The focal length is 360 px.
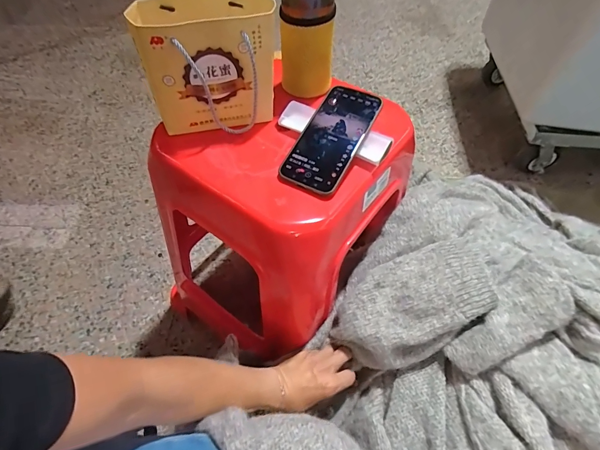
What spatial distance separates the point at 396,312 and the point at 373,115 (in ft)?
0.895

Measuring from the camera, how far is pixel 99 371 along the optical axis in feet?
1.016

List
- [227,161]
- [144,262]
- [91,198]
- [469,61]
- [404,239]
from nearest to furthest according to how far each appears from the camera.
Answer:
[227,161]
[404,239]
[144,262]
[91,198]
[469,61]

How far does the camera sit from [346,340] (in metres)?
0.526

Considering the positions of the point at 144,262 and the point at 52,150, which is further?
the point at 52,150

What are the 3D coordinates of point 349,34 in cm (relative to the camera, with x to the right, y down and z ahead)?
(21.2, -83.0, 152.3)

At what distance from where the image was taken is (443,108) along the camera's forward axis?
4.187 feet

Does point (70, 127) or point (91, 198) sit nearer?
point (91, 198)

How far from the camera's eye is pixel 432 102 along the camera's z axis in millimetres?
1303

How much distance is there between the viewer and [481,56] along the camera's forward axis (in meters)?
1.446

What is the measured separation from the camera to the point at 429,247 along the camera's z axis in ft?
1.833

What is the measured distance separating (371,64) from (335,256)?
1.205 metres

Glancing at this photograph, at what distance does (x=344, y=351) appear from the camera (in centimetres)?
55.0

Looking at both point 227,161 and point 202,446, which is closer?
point 202,446

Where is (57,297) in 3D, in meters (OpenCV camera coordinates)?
(-0.579, 0.171, 0.828)

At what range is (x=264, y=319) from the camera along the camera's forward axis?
0.602 metres

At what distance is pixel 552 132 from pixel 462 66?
1.954 feet

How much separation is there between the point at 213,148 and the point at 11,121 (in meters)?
1.128

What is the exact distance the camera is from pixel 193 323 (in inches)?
32.26

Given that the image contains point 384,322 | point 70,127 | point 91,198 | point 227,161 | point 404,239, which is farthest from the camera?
point 70,127

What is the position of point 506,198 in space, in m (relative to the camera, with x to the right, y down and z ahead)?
(0.457, -0.060, 0.814)

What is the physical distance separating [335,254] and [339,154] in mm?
127

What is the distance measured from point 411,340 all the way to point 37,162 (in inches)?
45.92
